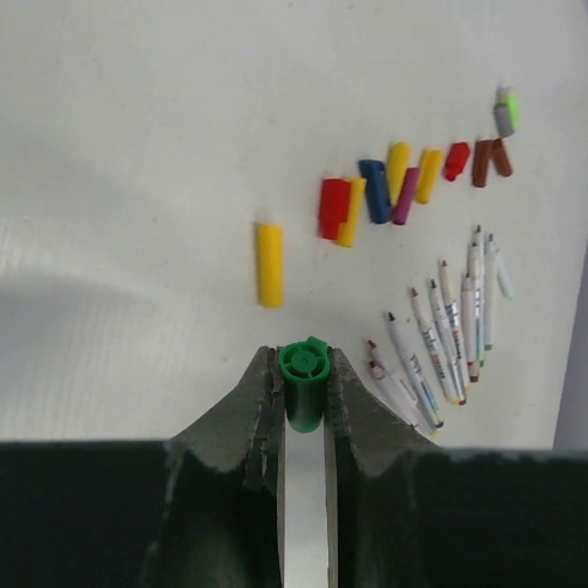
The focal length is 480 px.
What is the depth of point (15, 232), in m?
0.161
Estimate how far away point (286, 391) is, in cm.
12.5
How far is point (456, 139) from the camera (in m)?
0.388
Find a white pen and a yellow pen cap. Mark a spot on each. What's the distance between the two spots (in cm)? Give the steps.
White pen: pixel (452, 395), depth ≈ 41.5 cm
Yellow pen cap: pixel (267, 233), depth ≈ 23.6 cm
Difference in the image plane ≈ 18.5 cm
Depth difference = 41.5 − 23.6 = 17.9 cm
Distance = √(difference in the image plane² + depth difference²) = √(18.5² + 17.9²) = 25.7 cm
